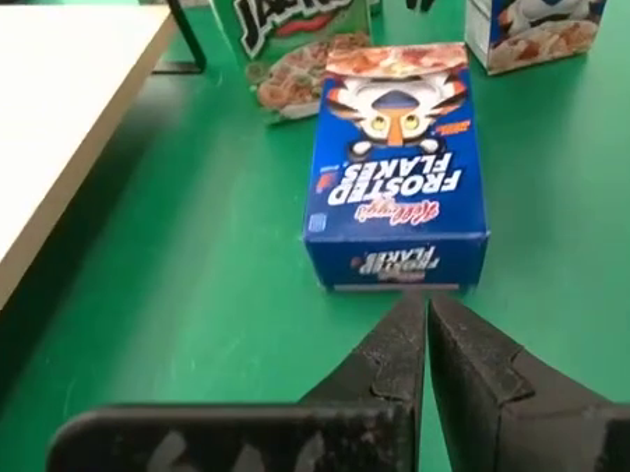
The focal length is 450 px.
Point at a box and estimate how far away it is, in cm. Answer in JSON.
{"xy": [394, 231], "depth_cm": 17.0}
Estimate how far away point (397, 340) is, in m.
0.08
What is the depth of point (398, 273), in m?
0.19
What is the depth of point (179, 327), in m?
0.20
